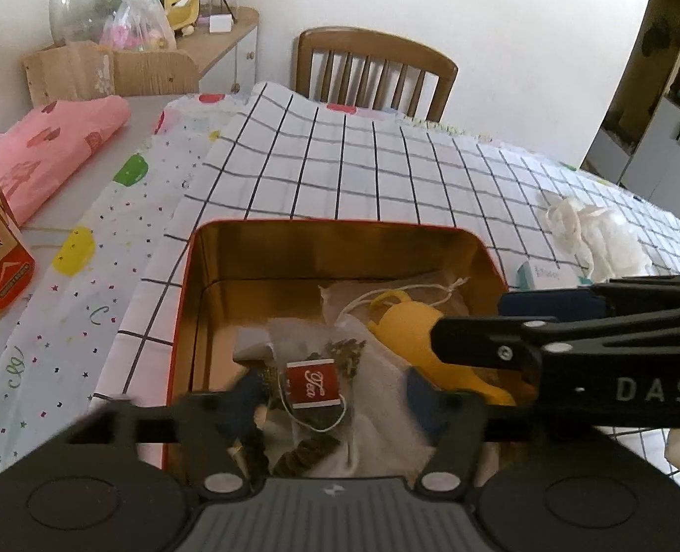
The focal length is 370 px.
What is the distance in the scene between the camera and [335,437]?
0.150 metres

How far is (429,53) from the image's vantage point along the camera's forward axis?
2.801ft

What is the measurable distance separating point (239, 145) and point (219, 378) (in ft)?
0.835

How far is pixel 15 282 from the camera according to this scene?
20.3cm

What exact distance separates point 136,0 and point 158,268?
1.701 feet

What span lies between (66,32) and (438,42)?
3.255 ft

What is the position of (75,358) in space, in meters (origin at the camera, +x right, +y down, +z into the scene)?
(-0.172, 0.053, 0.192)

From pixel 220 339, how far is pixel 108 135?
1.027 ft

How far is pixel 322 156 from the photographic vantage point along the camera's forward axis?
1.266 feet

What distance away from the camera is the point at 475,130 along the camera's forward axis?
3.843 ft

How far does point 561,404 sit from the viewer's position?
70 mm

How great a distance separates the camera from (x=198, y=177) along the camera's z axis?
1.050 feet

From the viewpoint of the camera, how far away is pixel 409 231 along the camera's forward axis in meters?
0.233

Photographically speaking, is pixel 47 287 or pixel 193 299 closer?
pixel 193 299

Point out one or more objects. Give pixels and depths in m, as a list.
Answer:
- white crumpled cloth [594, 233]: 0.339 m
- red tag [315, 384]: 0.148 m
- wooden chair [376, 70]: 0.977 m
- yellow soft toy [411, 325]: 0.201 m

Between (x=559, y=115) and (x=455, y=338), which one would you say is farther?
(x=559, y=115)

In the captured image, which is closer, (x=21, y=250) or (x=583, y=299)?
(x=583, y=299)

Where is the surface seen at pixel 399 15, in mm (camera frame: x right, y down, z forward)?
(179, -773, 886)
